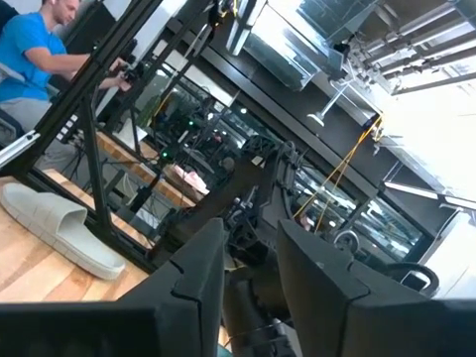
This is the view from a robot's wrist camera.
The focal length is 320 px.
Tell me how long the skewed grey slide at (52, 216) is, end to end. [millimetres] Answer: I'd guess 263 millimetres.
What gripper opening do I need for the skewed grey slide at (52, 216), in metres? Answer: I'd say 0.083 metres.
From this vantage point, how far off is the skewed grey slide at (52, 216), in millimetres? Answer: About 555 millimetres from the camera.
